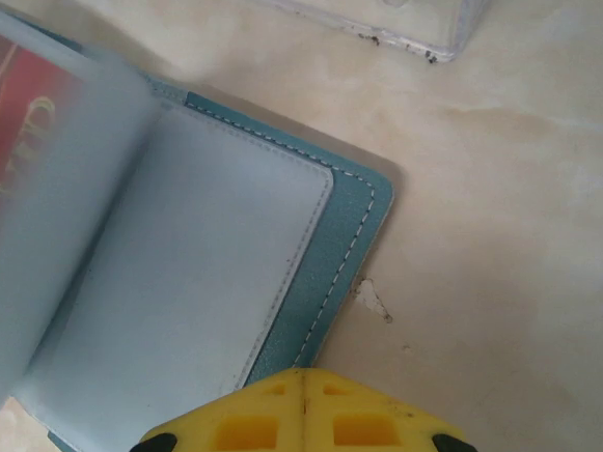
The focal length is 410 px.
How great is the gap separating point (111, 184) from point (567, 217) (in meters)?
0.11

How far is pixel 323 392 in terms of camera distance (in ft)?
0.26

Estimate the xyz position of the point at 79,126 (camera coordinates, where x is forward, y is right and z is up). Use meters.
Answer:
(0.092, -0.050, 0.022)

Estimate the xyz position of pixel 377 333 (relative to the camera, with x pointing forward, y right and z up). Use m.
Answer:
(0.092, 0.017, -0.024)

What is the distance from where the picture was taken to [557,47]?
8.4 cm

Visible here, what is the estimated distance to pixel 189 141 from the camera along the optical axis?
10.6 cm

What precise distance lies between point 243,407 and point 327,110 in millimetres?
68

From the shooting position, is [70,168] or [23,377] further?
[23,377]

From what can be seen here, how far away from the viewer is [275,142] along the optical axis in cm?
10.0

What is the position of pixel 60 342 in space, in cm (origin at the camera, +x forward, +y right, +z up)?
(11.5, -6.8, -3.3)

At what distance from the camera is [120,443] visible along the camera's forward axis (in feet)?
0.35

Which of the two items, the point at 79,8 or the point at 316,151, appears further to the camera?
the point at 79,8

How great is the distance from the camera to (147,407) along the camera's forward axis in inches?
4.09

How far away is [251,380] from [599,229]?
8.1 centimetres

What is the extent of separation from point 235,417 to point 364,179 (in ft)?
0.18

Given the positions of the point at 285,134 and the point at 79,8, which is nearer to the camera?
the point at 285,134

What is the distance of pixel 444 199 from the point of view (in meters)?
0.09

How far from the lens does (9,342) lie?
10.5cm

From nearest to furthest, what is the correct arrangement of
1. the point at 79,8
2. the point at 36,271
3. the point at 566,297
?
the point at 566,297, the point at 36,271, the point at 79,8

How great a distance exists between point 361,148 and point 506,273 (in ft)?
0.14

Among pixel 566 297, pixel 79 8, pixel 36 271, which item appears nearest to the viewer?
pixel 566 297

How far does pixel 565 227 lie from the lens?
0.266ft

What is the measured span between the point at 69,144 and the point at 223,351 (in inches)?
2.35
